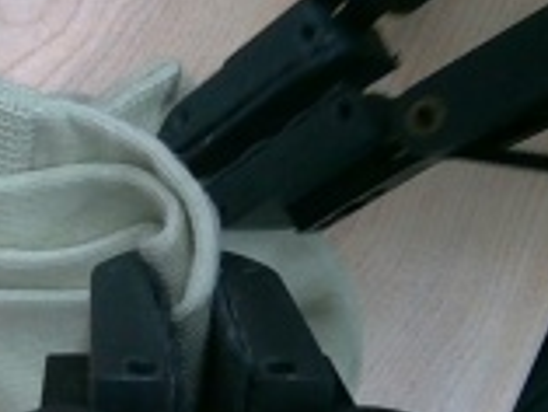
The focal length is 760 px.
3D dist the sock seen at (26, 228) to point (354, 193)	0.052 m
extra camera distance point (368, 263) compared to point (462, 71)	0.054 m
further back: the sock seen at (26, 228) or point (389, 211)	Point (389, 211)
